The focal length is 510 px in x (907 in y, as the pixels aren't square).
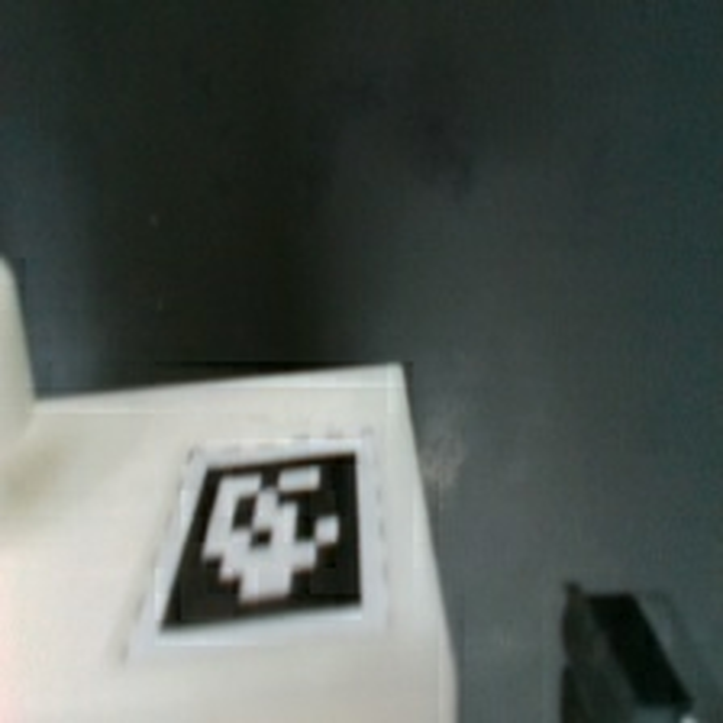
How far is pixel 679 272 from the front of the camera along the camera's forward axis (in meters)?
0.132

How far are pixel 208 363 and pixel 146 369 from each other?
0.015 meters

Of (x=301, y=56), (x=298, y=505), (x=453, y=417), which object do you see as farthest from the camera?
(x=453, y=417)

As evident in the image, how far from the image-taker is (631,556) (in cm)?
15.0

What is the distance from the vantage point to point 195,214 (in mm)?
123

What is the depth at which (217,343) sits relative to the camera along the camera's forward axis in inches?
5.12

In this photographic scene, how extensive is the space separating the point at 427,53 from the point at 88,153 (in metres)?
0.080

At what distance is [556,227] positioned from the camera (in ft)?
0.419

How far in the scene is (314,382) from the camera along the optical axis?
8.4cm

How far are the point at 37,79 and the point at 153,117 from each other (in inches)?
1.01

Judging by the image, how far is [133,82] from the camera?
11.6 cm

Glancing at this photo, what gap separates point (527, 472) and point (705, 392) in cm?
4.9

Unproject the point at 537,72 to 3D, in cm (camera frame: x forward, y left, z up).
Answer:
(12.0, -4.0, 3.7)

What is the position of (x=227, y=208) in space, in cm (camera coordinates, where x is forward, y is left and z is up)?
(12.3, 3.4, 2.0)

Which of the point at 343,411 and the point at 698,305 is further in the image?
the point at 698,305

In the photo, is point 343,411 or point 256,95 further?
point 256,95

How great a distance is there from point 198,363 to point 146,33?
0.148 feet

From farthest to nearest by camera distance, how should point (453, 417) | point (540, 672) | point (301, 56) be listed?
point (540, 672)
point (453, 417)
point (301, 56)

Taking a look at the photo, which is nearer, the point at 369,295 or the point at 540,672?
the point at 369,295

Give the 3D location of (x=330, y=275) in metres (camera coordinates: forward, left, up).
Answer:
(0.128, 0.009, 0.011)

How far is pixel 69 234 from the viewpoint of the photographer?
0.403ft

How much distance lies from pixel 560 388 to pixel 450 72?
0.185 feet

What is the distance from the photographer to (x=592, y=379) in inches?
5.40
